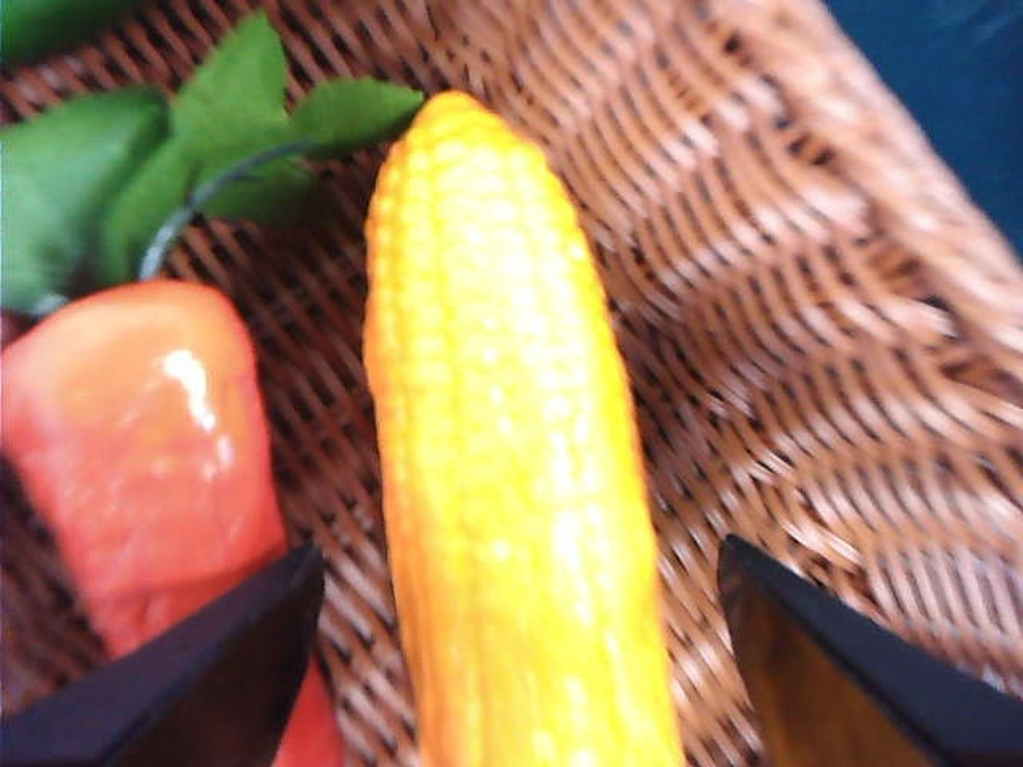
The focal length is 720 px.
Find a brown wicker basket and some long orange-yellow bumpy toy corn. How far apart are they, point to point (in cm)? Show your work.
Brown wicker basket: at (816, 294), depth ≈ 13.2 cm
Long orange-yellow bumpy toy corn: at (520, 534), depth ≈ 11.3 cm
Difference in the image plane ≈ 6.7 cm
Depth difference = 13.2 − 11.3 = 1.9 cm
Distance = √(difference in the image plane² + depth difference²) = √(6.7² + 1.9²) = 7.0 cm
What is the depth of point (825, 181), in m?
0.120
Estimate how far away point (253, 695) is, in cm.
9.8
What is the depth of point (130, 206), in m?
0.128
